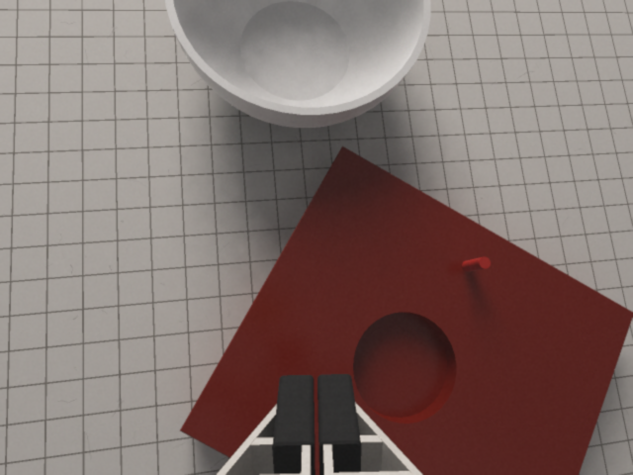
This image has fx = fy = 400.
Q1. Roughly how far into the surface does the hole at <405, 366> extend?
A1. 1 cm

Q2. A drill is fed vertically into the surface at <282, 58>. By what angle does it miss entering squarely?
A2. 0°

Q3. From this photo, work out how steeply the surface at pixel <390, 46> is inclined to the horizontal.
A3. 52°

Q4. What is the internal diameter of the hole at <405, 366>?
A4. 5 cm

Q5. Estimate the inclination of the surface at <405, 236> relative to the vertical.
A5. 90°

